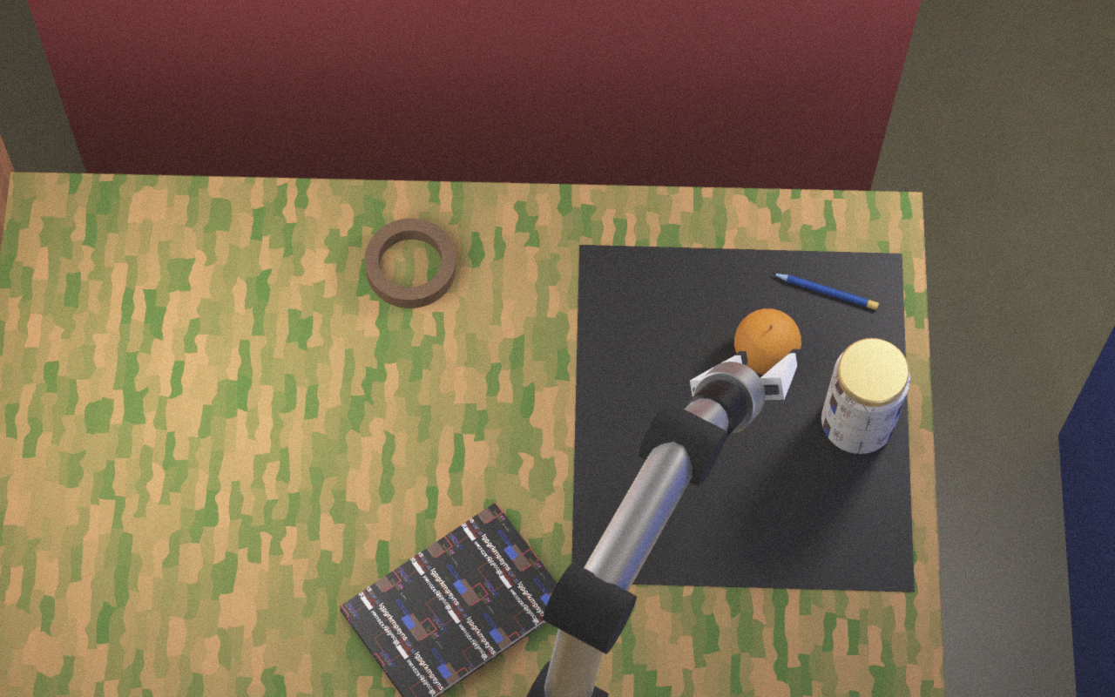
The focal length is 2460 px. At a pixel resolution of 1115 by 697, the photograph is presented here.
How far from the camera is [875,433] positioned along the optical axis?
9.190 ft

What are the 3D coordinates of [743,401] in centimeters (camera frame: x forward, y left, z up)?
(259.4, -19.6, -5.6)

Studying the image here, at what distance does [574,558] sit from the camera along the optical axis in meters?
2.803

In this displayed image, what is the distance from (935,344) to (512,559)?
120.8 cm

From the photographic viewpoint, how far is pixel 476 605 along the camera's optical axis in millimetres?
2764

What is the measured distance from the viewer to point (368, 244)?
115.75 inches

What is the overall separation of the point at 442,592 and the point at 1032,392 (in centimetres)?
132.1

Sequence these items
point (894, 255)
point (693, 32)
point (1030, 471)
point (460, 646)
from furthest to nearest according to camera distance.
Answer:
point (1030, 471)
point (693, 32)
point (894, 255)
point (460, 646)

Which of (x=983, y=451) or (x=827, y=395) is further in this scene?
(x=983, y=451)

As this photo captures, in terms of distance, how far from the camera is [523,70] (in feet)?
10.821

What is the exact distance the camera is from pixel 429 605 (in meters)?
2.763

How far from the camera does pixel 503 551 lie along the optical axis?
2790mm

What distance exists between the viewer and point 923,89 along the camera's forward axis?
13.037ft

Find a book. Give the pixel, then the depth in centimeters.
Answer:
(453, 605), 276.3 centimeters

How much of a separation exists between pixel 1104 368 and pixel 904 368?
779mm

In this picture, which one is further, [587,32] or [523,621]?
[587,32]

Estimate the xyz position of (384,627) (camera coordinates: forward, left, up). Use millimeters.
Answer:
(2752, 194, -313)

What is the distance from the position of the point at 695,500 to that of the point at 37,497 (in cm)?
75.7
